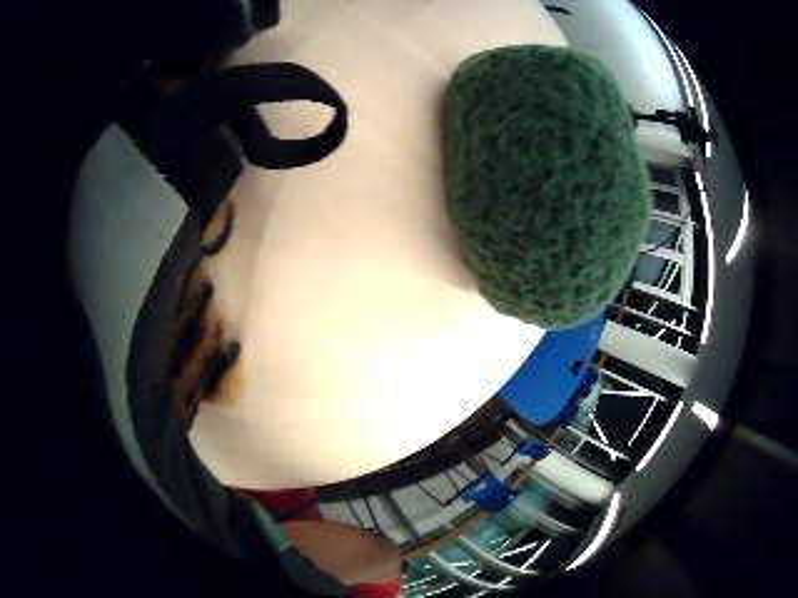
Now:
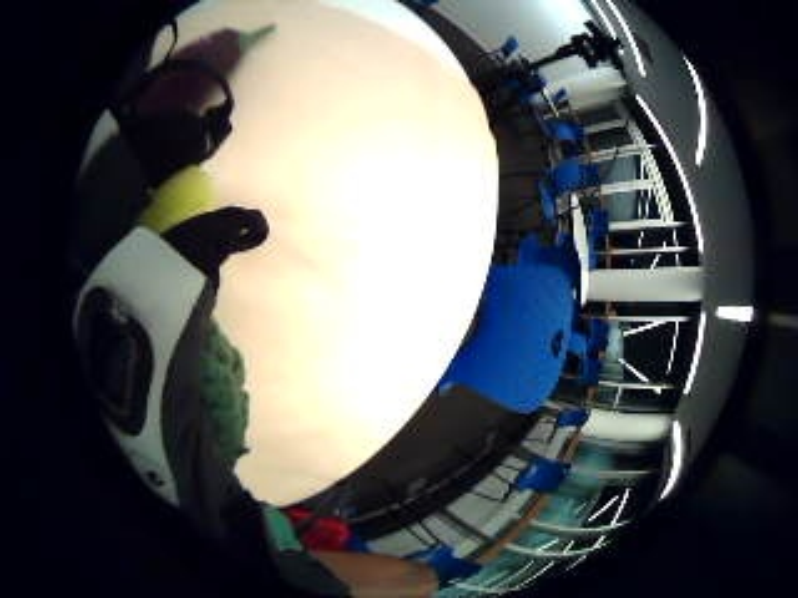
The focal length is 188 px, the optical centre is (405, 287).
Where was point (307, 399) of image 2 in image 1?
[451, 361]
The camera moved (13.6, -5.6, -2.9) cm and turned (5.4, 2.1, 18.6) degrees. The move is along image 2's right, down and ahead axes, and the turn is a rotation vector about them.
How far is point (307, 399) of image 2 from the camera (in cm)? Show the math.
Same point in image 1: (451, 361)
Lens distortion: too large to triangulate
Estimated depth ≈ 14.8 cm
